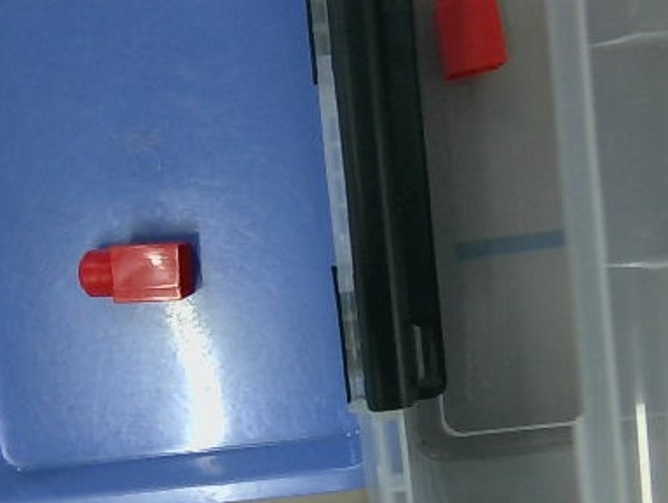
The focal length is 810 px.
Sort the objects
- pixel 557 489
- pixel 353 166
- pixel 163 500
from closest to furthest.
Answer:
pixel 353 166, pixel 557 489, pixel 163 500

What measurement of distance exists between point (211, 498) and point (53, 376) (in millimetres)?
119

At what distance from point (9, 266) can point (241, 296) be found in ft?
0.441

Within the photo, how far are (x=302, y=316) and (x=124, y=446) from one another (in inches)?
5.20

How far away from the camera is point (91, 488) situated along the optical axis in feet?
1.534

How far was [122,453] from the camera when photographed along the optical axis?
484mm

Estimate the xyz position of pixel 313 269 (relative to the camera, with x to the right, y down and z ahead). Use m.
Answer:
(-0.012, 0.011, 0.474)

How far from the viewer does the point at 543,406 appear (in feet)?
1.562

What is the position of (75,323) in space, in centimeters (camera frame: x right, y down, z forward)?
(-15.1, 4.3, 47.8)

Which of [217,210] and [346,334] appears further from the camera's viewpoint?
[217,210]

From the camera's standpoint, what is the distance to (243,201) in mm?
472

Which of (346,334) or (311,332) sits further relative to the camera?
(311,332)

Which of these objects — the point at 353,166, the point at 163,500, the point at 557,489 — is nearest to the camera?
the point at 353,166

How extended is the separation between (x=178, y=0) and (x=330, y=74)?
0.197 metres

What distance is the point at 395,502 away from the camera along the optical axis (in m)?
0.307

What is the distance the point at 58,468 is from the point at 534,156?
336 mm

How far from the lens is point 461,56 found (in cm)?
43.1

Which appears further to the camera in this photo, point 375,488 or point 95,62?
point 95,62

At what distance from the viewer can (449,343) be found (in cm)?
47.5

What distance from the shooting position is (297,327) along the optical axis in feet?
1.563

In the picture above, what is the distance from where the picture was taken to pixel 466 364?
1.559ft

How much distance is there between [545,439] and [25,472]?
12.25 inches

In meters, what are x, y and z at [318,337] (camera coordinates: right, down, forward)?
(-0.009, 0.051, 0.477)
